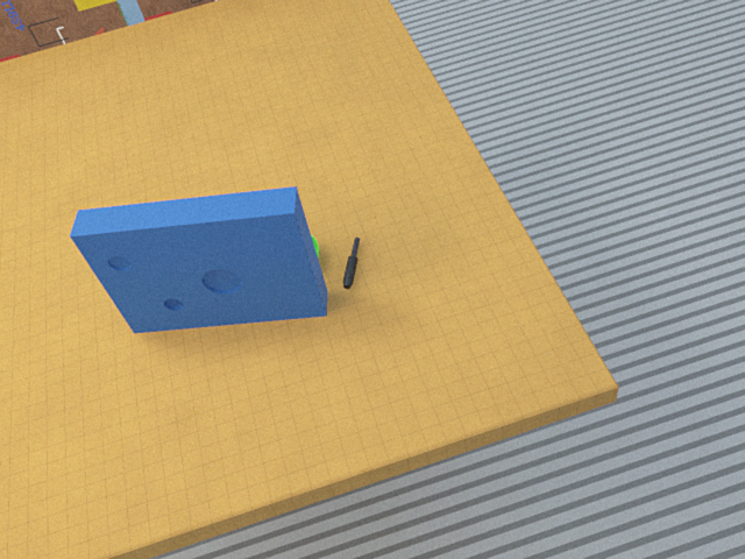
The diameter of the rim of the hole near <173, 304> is 2 cm.
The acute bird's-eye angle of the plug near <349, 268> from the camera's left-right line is 81°.
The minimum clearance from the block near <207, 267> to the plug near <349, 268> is 2 cm.
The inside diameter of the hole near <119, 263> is 2 cm.
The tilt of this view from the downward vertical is 40°.
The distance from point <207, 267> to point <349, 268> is 16 cm.
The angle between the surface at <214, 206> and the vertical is 90°.
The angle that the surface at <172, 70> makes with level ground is 0°.
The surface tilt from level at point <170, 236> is 90°.
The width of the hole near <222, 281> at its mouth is 4 cm.
